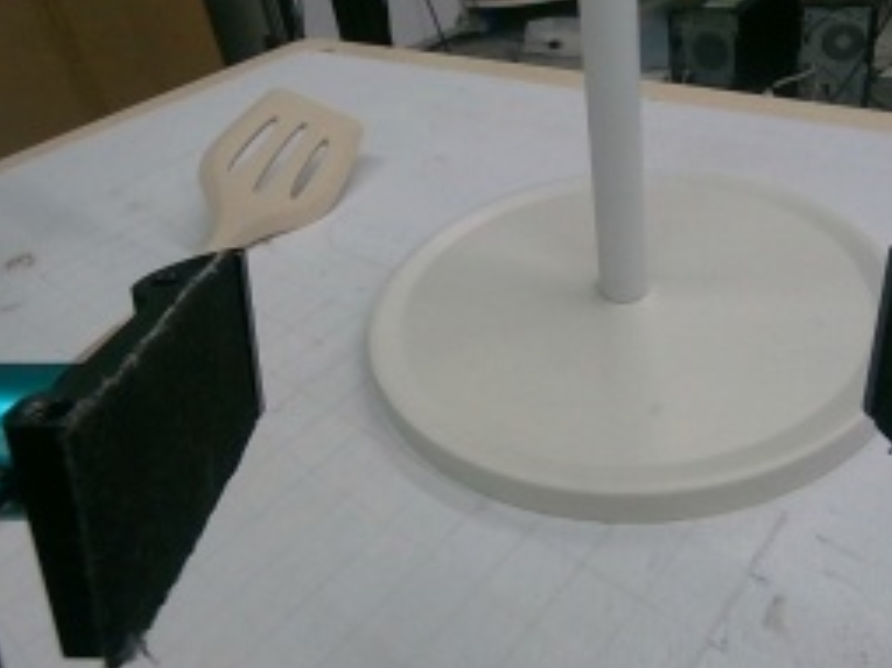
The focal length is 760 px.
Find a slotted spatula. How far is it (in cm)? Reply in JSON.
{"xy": [250, 183], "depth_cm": 42.3}
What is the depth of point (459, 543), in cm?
22.9
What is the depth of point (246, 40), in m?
2.447
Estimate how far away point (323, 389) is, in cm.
30.0
